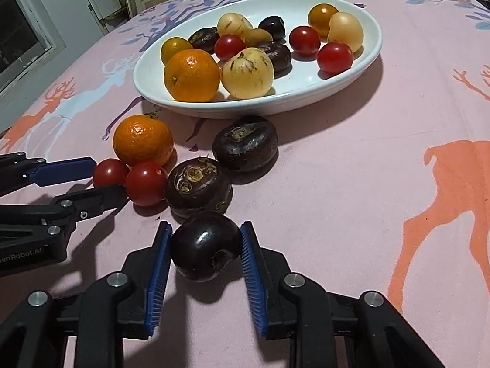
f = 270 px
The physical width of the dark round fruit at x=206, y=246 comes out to 0.033 m.
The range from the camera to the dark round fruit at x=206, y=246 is 0.107 m.
